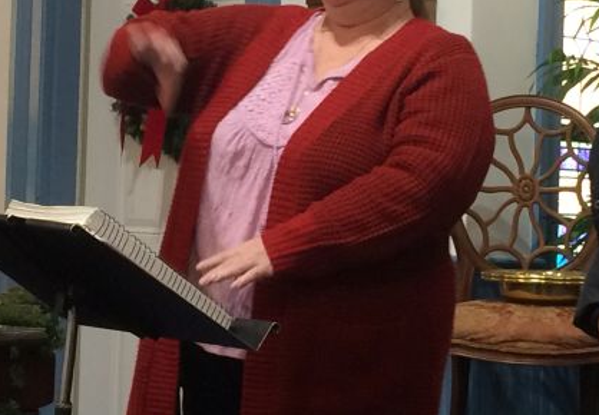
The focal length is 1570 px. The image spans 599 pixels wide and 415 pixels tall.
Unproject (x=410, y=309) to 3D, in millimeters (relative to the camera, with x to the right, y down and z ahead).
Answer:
(150, 138, 2122)

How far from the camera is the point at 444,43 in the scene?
7.11ft

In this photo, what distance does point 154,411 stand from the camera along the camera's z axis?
2190mm

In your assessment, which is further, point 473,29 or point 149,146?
point 149,146

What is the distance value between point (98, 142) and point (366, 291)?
394 cm

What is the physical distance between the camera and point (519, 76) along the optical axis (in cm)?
497

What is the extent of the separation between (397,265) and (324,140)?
0.64 ft

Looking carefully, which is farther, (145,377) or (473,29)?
(473,29)

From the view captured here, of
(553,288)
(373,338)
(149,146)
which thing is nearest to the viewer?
(373,338)

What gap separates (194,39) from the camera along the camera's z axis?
2.35 meters

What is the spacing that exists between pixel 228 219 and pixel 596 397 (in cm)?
268

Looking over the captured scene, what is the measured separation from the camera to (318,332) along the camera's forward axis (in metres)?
2.08

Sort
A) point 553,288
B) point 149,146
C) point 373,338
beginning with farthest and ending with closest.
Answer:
point 149,146
point 553,288
point 373,338

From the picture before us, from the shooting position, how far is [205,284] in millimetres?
1985

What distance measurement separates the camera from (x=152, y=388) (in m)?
2.20

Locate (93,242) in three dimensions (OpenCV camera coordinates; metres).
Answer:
(-0.23, 0.04, 1.73)

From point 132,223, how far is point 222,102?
140 inches

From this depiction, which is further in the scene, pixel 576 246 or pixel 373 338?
pixel 576 246

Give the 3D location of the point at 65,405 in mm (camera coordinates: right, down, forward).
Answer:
(-280, 237, 1893)

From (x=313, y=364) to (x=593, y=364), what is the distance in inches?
105

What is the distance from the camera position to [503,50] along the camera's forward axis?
193 inches

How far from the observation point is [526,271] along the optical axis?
4.68 metres

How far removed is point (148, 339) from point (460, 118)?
0.55 metres
